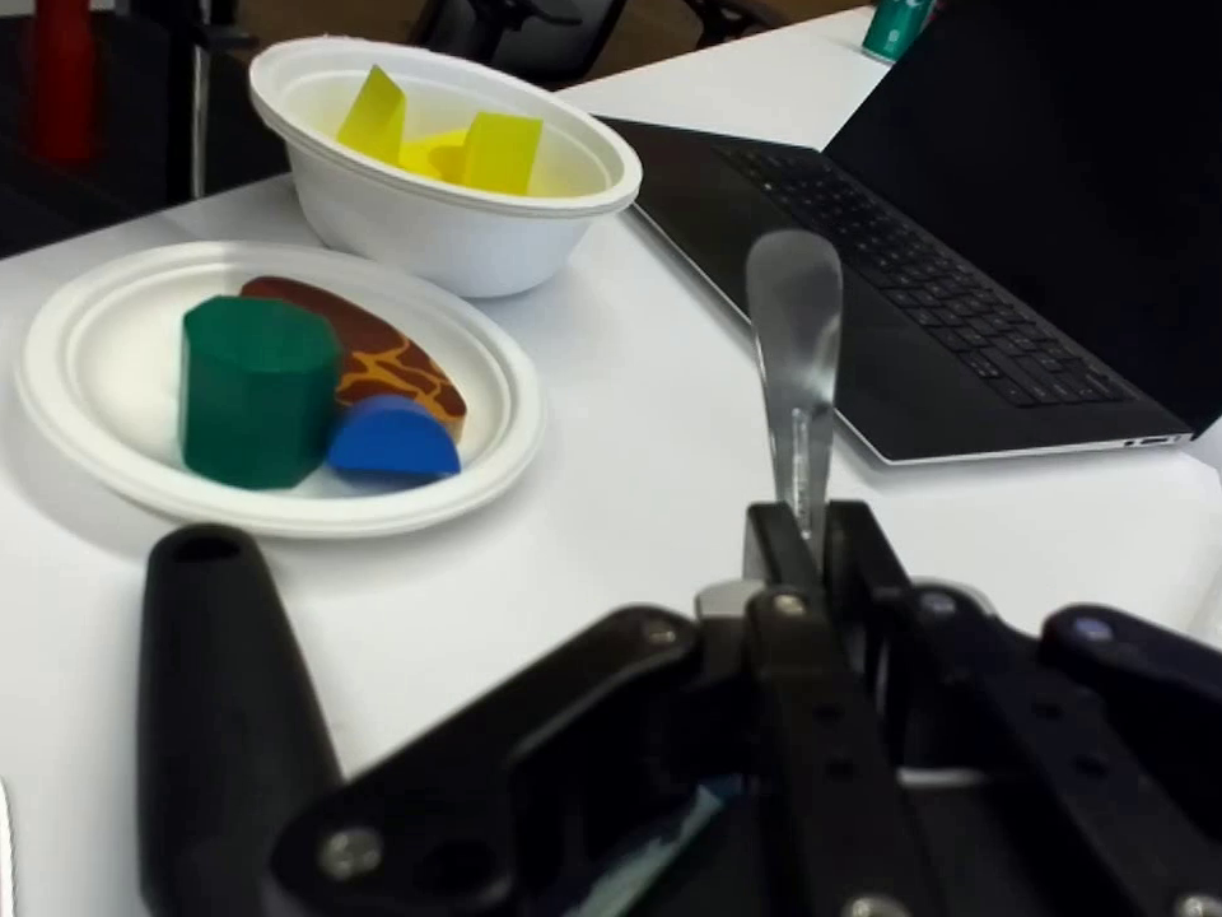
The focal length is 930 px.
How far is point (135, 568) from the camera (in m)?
0.229
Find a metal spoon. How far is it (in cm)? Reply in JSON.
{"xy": [796, 275], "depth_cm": 18.2}
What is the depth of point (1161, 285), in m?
0.524
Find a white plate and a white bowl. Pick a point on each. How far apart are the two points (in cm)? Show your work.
White plate: at (99, 361), depth ≈ 27.0 cm
White bowl: at (479, 240), depth ≈ 34.1 cm
Gap in the image plane ≈ 11.1 cm
Depth gap = 34.1 − 27.0 = 7.1 cm
Distance = √(gap in the image plane² + depth gap²) = √(11.1² + 7.1²) = 13.2 cm
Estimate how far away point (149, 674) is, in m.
0.185
